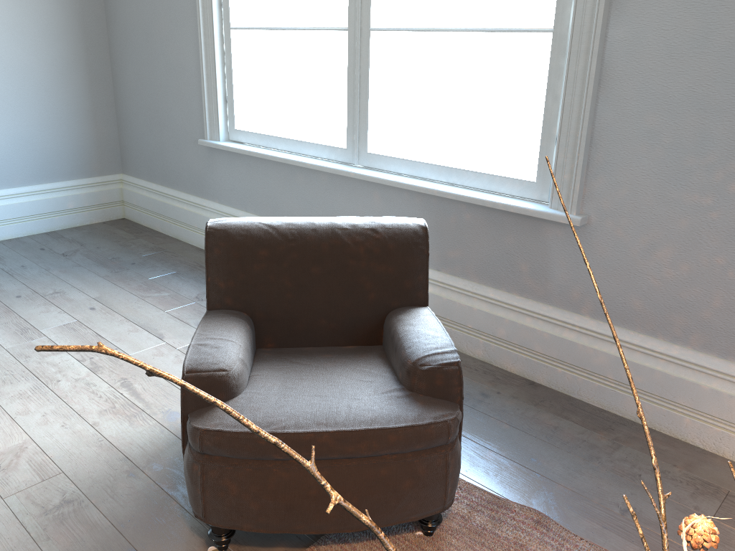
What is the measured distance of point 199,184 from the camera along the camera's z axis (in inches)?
173

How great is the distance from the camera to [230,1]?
3.79m

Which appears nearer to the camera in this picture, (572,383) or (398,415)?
(398,415)

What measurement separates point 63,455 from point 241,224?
1.03 metres

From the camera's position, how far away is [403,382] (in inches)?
74.4

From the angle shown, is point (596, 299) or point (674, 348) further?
point (596, 299)

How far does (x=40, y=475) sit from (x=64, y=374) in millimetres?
713

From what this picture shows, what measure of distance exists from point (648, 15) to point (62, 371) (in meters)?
2.74

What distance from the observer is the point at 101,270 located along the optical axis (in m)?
4.03

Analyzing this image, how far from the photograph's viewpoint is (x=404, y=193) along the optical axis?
3139mm

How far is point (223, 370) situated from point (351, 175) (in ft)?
5.62

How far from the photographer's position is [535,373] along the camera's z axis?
9.21ft

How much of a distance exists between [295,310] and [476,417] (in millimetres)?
872

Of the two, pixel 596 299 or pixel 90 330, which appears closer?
pixel 596 299

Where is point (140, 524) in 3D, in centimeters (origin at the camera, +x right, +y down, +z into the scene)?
(-69, 77, 194)

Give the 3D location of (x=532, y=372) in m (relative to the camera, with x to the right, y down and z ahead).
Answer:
(0.73, 0.45, 2.82)

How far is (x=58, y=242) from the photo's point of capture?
4.55 metres

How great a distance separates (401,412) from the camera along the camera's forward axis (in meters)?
1.74

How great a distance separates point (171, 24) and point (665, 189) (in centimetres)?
330

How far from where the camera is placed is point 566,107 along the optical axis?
8.06 feet

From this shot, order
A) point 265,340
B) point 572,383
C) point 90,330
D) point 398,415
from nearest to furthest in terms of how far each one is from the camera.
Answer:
point 398,415, point 265,340, point 572,383, point 90,330

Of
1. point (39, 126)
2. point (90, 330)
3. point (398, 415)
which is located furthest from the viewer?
point (39, 126)

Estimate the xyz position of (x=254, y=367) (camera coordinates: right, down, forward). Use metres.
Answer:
(-0.37, 0.31, 2.06)
